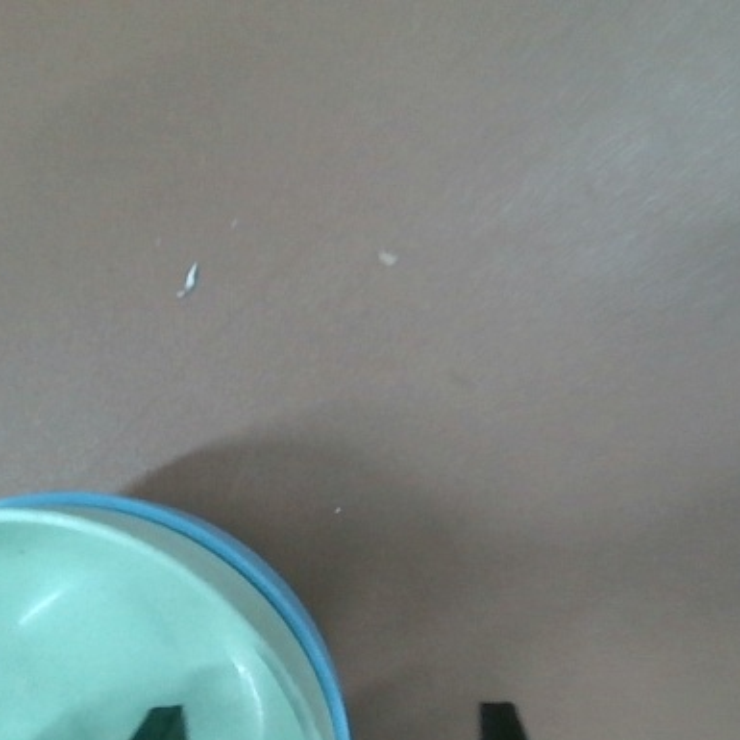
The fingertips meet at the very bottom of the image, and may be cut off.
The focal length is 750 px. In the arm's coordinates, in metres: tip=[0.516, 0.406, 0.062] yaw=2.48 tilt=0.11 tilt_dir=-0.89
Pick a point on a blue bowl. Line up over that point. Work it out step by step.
Blue bowl: at (304, 644)
Spot straight below the gripper: (332, 735)
Gap right in the picture ≈ -0.006 m
Gap up in the picture ≈ 0.019 m
Picture right, in the arm's axes = (cos(yaw), sin(yaw)) = (cos(2.48), sin(2.48)) = (-0.789, 0.614)
Picture up, in the arm's axes = (-sin(yaw), cos(yaw)) = (-0.614, -0.789)
Move = gap right × picture right + gap up × picture up = -0.006 × (-0.789, 0.614) + 0.019 × (-0.614, -0.789) = (-0.007, -0.019) m
New position = tip + move = (0.516, 0.406) + (-0.007, -0.019) = (0.509, 0.387) m
Distance to move = √((-0.007)² + (-0.019)²) = 0.02025 m
Lined up before moving (within 0.02 m)? 0.02025 ≥ 0.02, so no
